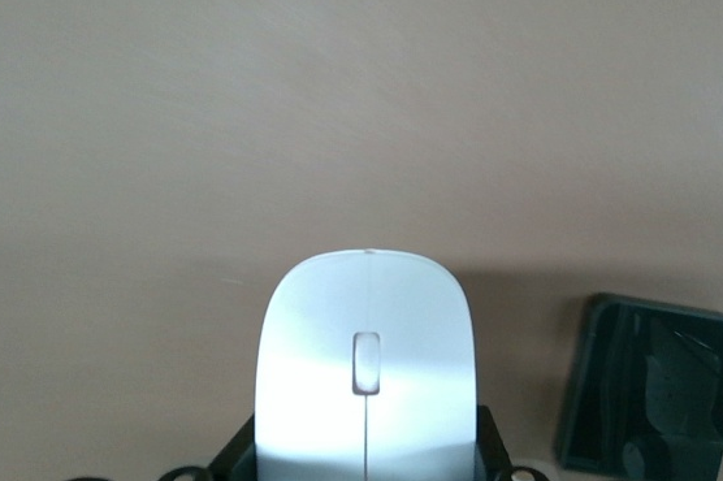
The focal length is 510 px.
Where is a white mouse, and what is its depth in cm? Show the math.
Location: (366, 390)
Opposite edges: (256, 397), (475, 397)
Span in the image = 475 - 256 = 219 px
True span ≈ 5.5 cm
Distance from the camera = focal length × true span / span in the image = 510 × 5.5 / 219 = 12.8 cm
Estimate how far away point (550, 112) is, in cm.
22.8
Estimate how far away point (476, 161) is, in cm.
23.1
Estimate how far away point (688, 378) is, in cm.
23.1
